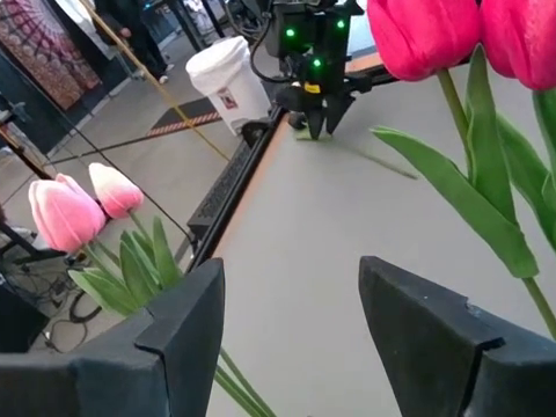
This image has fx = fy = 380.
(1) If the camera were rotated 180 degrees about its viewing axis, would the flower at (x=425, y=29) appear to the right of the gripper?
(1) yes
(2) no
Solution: (2) no
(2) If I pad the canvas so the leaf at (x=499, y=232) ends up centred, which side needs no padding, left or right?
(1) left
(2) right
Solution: (1) left
